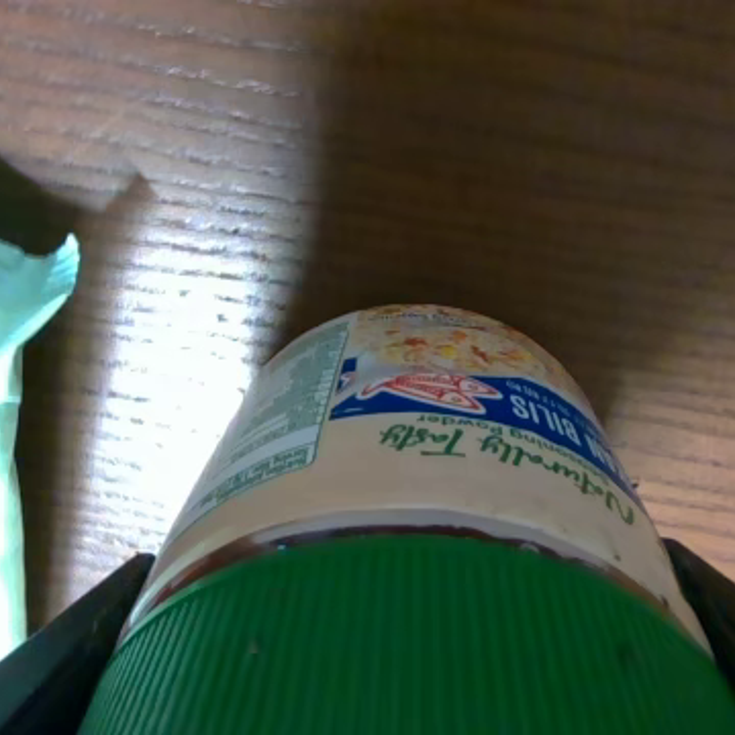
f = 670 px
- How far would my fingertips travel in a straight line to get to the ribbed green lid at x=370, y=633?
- 4.4 cm
